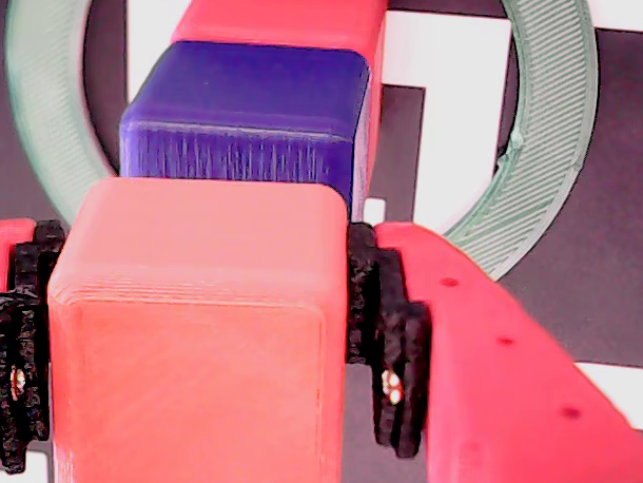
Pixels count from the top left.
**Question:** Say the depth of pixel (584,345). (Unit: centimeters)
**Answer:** 21.7

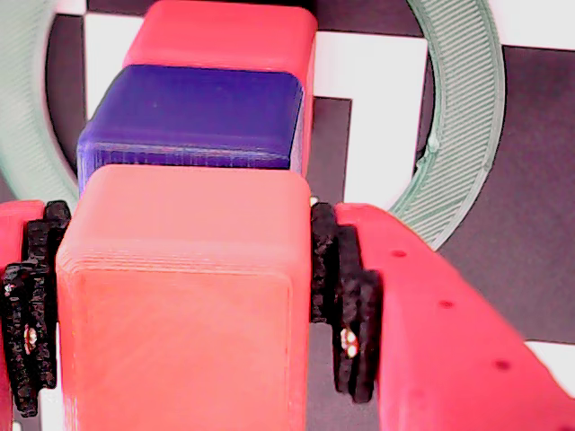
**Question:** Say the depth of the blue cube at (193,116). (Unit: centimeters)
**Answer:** 13.8

